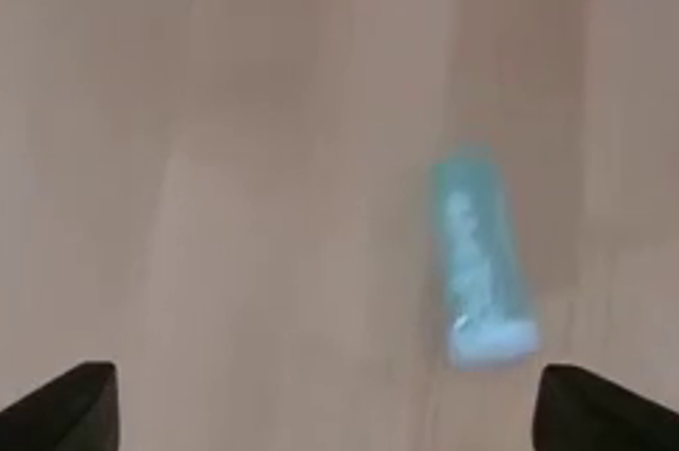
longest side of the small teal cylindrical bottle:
7.3 cm.
